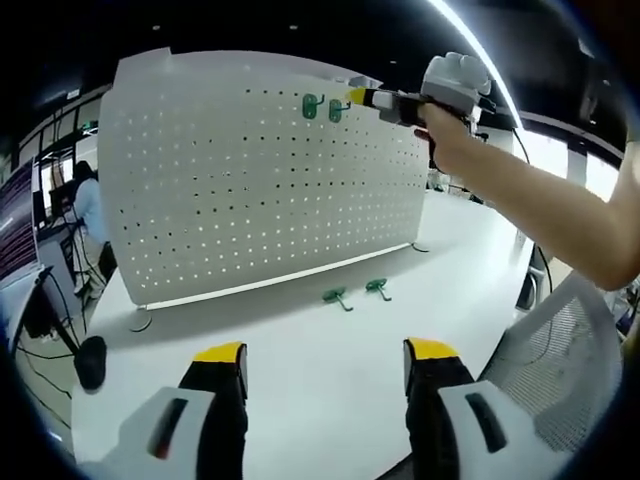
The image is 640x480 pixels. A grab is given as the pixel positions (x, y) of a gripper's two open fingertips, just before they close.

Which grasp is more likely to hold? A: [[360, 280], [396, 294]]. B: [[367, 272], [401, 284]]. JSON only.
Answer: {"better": "A", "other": "misses"}

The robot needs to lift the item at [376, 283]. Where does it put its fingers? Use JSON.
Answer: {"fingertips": [[359, 281], [395, 294]]}

